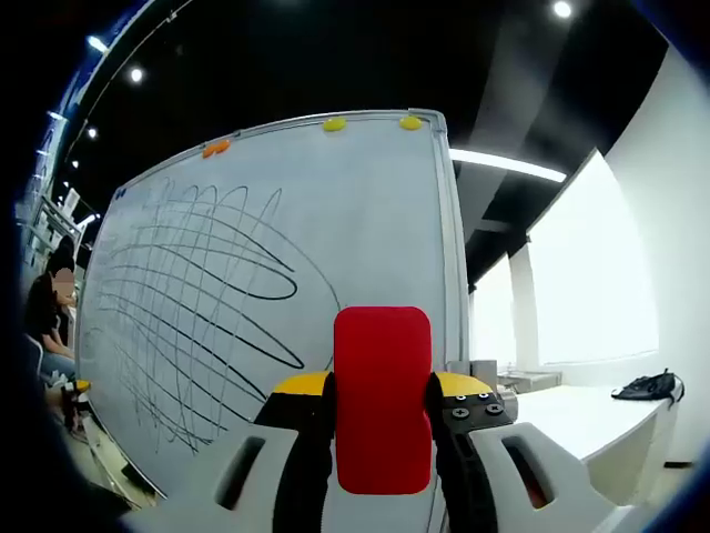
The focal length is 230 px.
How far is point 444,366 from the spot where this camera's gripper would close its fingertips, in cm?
5.4

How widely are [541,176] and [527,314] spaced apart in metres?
1.734

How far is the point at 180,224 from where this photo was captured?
22.4 cm

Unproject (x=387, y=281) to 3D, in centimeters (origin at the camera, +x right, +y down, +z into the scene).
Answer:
(1.0, 0.9, 18.7)

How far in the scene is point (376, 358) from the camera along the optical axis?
10.4cm

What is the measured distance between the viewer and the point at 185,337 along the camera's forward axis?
17.3 centimetres

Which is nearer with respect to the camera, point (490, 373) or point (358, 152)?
point (490, 373)

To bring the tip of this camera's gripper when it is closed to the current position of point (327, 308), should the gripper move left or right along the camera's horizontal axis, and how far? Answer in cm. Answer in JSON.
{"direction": "left", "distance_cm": 4.9}

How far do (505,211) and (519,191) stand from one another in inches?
18.18

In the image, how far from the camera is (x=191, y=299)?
0.614ft

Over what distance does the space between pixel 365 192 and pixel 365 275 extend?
0.086 meters

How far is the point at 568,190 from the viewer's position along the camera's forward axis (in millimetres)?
1829

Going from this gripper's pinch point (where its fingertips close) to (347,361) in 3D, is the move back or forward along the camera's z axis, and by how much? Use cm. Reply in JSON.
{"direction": "back", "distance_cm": 2.5}

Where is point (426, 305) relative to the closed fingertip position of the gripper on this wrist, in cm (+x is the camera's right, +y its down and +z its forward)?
(2.9, -2.7, 5.1)

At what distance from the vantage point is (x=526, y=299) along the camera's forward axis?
8.600ft

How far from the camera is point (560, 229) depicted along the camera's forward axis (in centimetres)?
203.0

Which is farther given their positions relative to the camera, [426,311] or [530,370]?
[530,370]

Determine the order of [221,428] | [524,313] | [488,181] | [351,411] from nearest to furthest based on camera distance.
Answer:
[351,411], [221,428], [488,181], [524,313]

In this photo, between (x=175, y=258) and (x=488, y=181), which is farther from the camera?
(x=488, y=181)

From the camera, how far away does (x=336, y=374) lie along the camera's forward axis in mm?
101

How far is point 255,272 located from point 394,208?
5.56 inches

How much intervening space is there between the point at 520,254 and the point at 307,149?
3394 mm

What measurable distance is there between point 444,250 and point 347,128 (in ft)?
0.662

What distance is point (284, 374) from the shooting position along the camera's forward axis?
0.163m

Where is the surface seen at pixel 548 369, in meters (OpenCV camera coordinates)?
(1.859, 1.070, 1.838)

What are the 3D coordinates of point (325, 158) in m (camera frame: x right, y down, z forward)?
(-0.056, -0.126, 0.240)

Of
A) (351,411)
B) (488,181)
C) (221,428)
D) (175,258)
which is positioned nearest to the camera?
(351,411)
